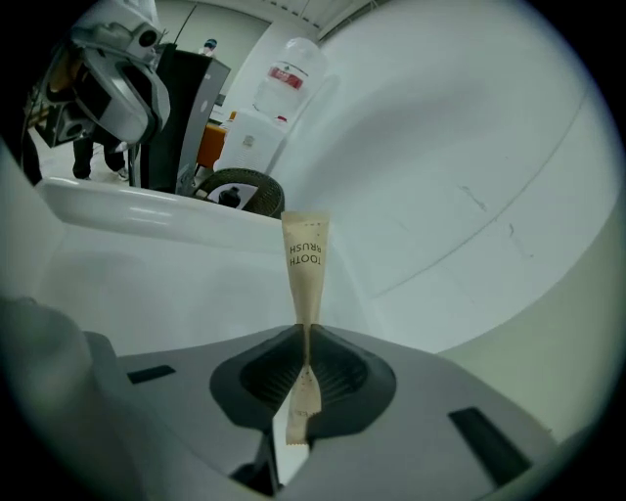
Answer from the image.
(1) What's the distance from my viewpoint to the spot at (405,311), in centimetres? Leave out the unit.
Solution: 16
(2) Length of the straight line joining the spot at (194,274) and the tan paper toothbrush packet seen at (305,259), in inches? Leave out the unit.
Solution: 5
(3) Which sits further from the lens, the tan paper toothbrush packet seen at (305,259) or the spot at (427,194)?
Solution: spot at (427,194)
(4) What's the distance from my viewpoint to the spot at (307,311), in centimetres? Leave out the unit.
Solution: 11
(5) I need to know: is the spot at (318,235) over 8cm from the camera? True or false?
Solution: true
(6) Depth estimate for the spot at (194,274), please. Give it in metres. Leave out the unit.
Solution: 0.14
